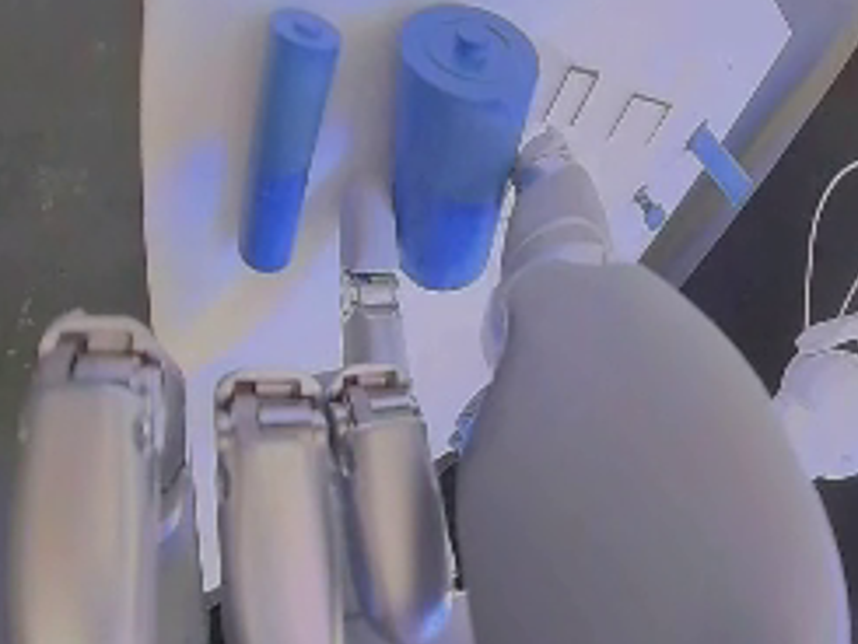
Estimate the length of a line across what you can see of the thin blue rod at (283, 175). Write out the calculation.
Actual size ~ 5.0 cm
Endpoints: (269, 272), (307, 16)
Apparent size = sqrt((307 - 269)**2 + (272 - 16)**2) = 259 px
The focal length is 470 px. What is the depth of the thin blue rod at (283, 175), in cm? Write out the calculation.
Distance from the camera = focal length * actual size / apparent size = 470 * 5.0 / 259 = 9.1 cm
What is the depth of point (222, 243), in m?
0.114
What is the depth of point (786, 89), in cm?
37.9
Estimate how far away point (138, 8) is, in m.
0.068
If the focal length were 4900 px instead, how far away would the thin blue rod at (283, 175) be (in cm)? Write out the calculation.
Distance from the camera = focal length * actual size / apparent size = 4900 * 5.0 / 259 = 94.6 cm
